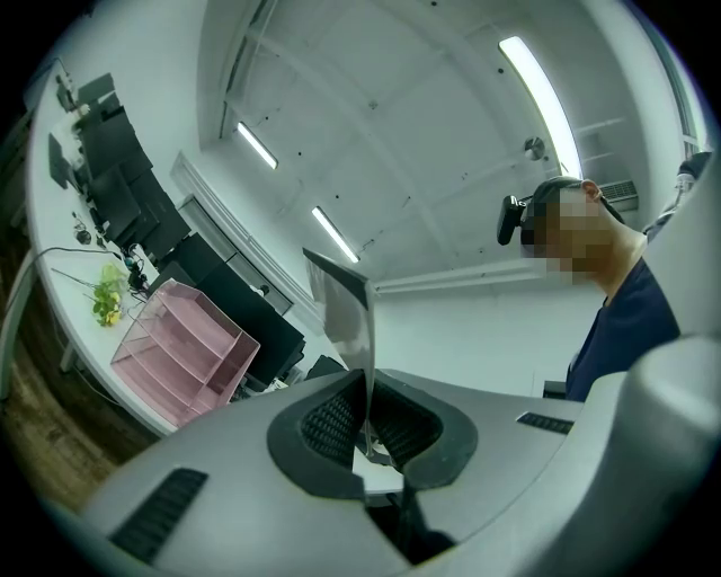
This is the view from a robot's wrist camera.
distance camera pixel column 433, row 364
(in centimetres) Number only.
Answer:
185.9
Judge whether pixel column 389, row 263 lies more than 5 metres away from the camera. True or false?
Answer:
False.
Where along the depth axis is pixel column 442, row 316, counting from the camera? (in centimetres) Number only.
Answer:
224.0
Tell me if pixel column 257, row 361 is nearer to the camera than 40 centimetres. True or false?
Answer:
False.
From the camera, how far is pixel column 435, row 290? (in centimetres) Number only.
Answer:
264.0
